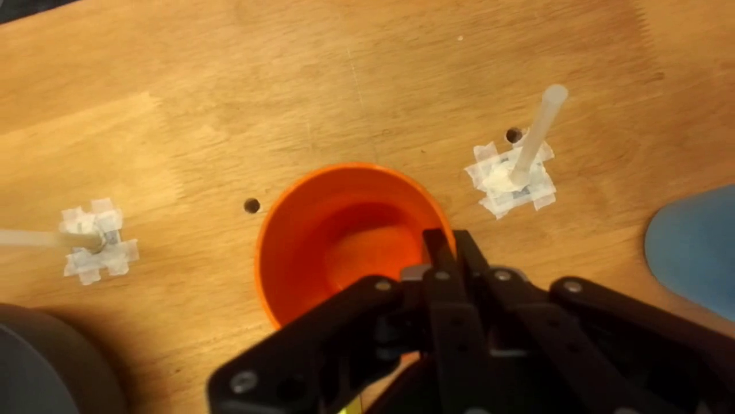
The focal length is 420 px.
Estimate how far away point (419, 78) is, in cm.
24.7
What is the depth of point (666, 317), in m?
0.11
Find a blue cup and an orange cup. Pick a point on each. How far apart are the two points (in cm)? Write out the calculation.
Blue cup: at (695, 253), depth ≈ 18.8 cm
Orange cup: at (339, 230), depth ≈ 21.5 cm
Offset across the image ≈ 16.1 cm
Depth offset = 21.5 − 18.8 = 2.7 cm
Distance = √(offset across the image² + depth offset²) = √(16.1² + 2.7²) = 16.3 cm
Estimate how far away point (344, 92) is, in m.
0.25
